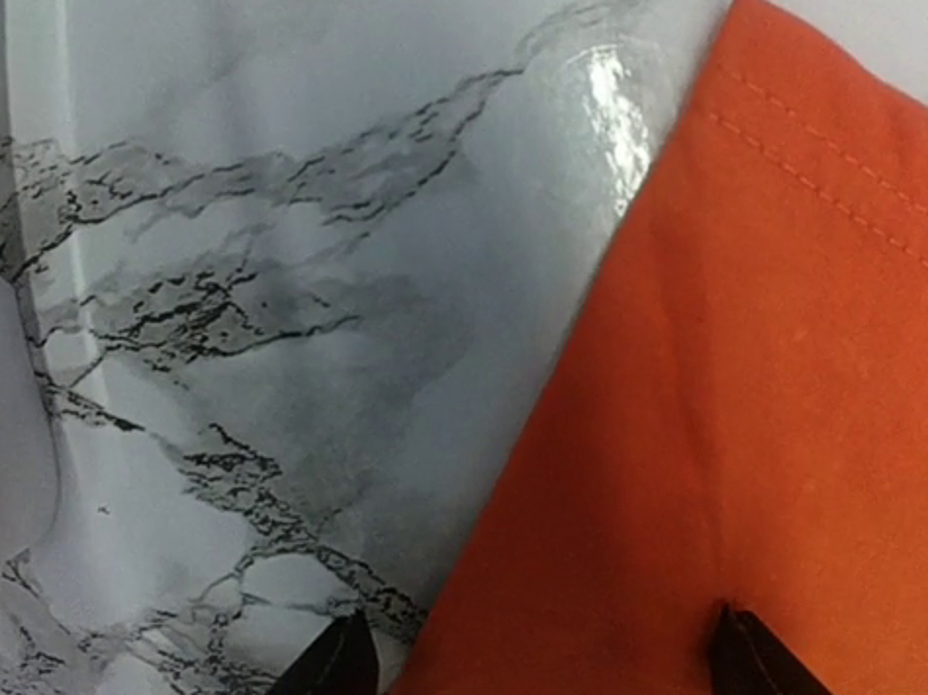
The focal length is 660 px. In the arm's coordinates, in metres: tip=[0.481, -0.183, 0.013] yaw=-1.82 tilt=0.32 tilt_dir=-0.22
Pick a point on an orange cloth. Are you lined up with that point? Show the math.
Orange cloth: pixel (844, 402)
Where the gripper would land: (543, 642)
Gap right in the picture ≈ 0.044 m
Gap up in the picture ≈ 0.039 m
Picture right, in the arm's axes = (cos(yaw), sin(yaw)) = (cos(-1.82), sin(-1.82)) = (-0.247, -0.969)
Picture up, in the arm's axes = (-sin(yaw), cos(yaw)) = (0.969, -0.247)
Move = gap right · picture right + gap up · picture up = 0.044 · (-0.247, -0.969) + 0.039 · (0.969, -0.247) = (0.027, -0.052) m
Goal = tip + move = (0.481, -0.183) + (0.027, -0.052) = (0.508, -0.235) m
Length of the move = √(0.027² + (-0.052)²) = 0.059 m
Lined up (within 0.02 m)? 0.059 ≥ 0.02, so no
